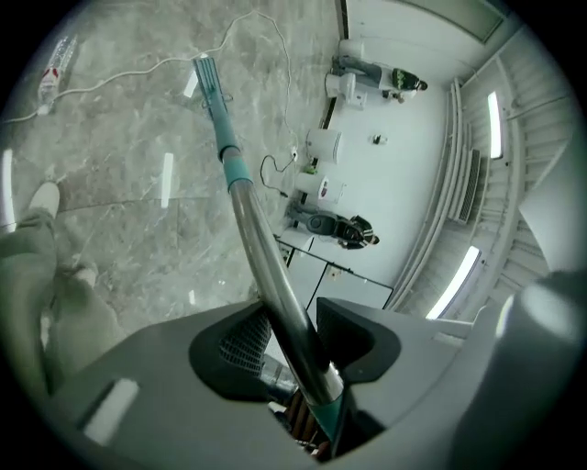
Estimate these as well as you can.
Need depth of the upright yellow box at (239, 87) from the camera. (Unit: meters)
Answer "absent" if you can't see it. absent
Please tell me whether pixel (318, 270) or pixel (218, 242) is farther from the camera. Pixel (318, 270)
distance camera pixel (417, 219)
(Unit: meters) 2.14 meters
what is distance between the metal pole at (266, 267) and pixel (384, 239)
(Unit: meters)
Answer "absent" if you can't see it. 2.97 meters
